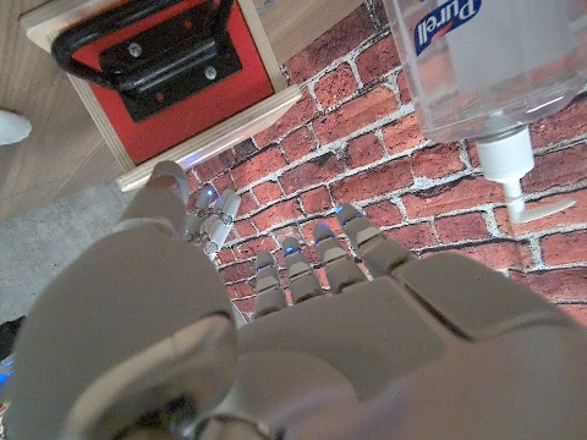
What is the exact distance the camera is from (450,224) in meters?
0.58

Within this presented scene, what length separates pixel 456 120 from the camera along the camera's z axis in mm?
203

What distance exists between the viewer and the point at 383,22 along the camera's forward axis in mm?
492

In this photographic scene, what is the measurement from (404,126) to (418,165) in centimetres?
7.7

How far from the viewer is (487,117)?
0.19 metres

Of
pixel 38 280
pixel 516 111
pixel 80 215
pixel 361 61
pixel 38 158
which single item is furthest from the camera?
pixel 80 215

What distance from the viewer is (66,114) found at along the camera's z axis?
11.59 inches

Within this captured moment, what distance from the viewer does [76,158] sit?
447 millimetres

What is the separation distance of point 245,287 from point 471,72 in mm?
914

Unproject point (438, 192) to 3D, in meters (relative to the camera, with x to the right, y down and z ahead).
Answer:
(0.285, -0.049, 0.563)

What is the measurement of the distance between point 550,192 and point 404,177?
0.23 m

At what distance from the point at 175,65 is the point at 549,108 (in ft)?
0.78

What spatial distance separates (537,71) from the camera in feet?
0.56

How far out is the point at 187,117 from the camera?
0.19 m

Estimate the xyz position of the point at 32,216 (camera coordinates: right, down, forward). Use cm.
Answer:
(-65.8, -0.7, 64.4)

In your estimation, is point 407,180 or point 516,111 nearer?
point 516,111

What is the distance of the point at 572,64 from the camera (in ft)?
0.57

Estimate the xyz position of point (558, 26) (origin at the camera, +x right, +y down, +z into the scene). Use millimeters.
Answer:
(149, -100, 167)

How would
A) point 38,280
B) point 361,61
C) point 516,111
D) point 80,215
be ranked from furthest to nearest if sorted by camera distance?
point 80,215 → point 38,280 → point 361,61 → point 516,111

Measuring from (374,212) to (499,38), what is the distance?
483 mm

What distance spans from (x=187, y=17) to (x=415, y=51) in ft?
0.52

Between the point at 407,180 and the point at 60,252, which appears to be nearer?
the point at 407,180

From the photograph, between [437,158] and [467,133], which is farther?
[437,158]
